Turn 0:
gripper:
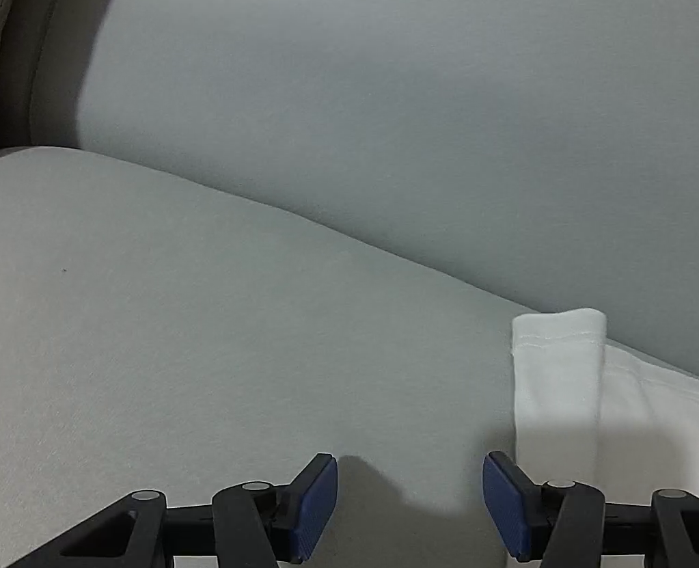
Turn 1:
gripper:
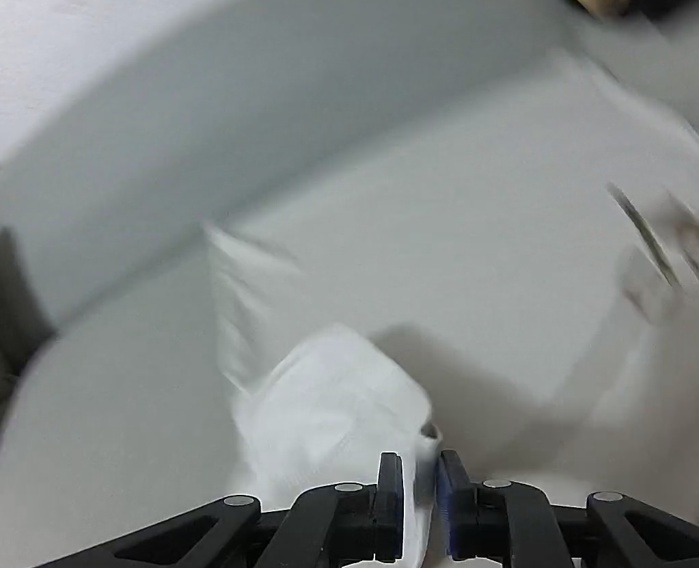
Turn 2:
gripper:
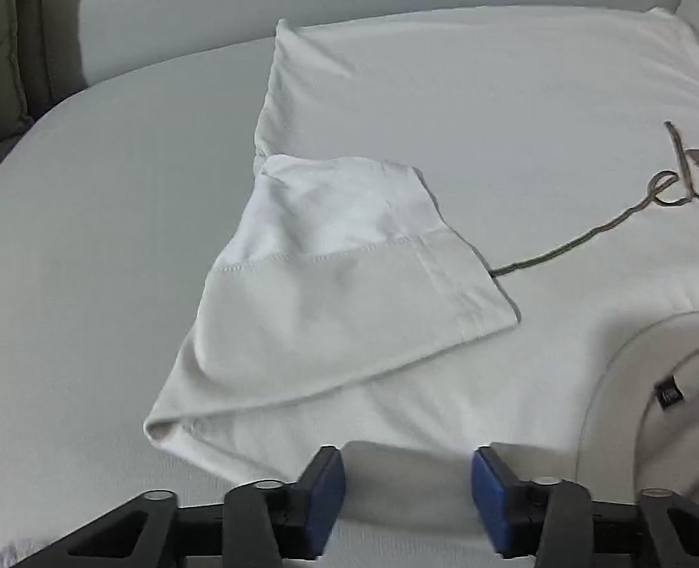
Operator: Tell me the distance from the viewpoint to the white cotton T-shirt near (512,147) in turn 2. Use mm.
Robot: 293 millimeters
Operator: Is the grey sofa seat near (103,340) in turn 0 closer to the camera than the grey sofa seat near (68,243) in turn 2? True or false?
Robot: true
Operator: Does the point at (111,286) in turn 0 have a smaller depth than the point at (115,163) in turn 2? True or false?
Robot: true
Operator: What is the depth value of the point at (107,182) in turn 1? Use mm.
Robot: 583 millimeters
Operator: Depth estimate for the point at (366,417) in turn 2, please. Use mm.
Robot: 172 millimeters
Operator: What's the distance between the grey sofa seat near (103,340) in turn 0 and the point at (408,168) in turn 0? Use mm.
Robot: 175 millimeters
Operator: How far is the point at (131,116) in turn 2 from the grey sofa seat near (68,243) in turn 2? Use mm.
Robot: 192 millimeters
